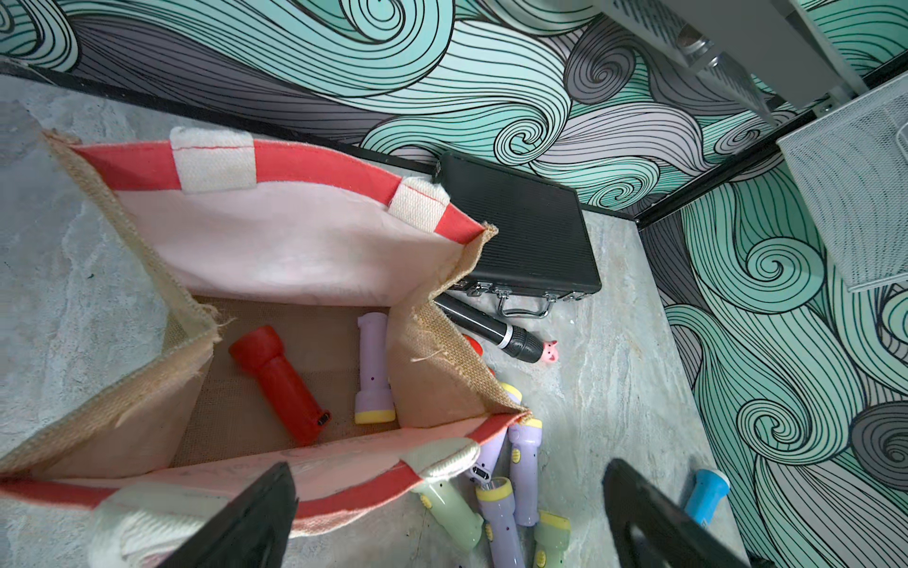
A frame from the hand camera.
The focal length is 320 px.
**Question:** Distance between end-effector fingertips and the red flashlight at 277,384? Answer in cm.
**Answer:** 29 centimetres

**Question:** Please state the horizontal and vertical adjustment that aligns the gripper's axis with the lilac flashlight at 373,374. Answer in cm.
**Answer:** left 9 centimetres / down 16 centimetres

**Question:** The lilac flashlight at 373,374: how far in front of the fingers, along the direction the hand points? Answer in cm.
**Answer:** 22 centimetres

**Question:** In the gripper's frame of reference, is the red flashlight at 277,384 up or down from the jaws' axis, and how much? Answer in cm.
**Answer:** down 14 centimetres

